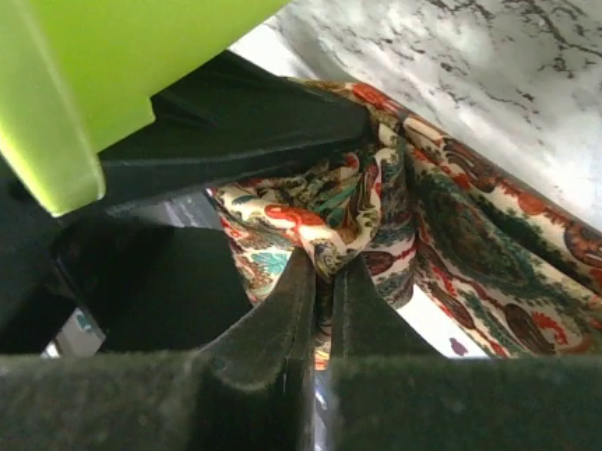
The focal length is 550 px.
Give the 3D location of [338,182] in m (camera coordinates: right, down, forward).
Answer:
(0.009, -0.011, 0.133)

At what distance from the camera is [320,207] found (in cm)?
13.0

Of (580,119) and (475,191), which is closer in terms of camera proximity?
(580,119)

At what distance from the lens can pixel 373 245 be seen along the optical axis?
14.0 cm

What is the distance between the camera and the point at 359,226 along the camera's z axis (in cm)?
12.5

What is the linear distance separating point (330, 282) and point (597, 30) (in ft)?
0.224

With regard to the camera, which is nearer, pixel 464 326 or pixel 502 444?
pixel 502 444

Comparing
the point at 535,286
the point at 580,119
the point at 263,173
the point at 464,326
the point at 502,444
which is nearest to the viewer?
the point at 502,444

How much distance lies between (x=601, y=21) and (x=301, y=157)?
0.072 m

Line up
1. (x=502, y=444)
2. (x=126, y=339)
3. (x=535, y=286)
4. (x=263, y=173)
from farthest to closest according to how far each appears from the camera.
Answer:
(x=126, y=339)
(x=263, y=173)
(x=535, y=286)
(x=502, y=444)

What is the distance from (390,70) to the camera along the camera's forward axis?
0.438 feet

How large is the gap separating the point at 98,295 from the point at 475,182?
124 mm

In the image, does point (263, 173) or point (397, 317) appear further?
point (263, 173)

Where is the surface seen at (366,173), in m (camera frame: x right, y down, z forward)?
(0.016, -0.013, 0.131)

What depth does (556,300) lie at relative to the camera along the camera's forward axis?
0.110 meters

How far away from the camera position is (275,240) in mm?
135

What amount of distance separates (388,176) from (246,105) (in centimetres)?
3.9

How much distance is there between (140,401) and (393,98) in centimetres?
11.8

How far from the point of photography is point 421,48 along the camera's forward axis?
11.9cm

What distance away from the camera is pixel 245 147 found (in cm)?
12.7

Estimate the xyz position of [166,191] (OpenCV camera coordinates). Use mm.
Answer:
(-31, -8, 131)

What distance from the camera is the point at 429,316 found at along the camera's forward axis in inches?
7.35

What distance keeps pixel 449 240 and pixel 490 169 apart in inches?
1.01
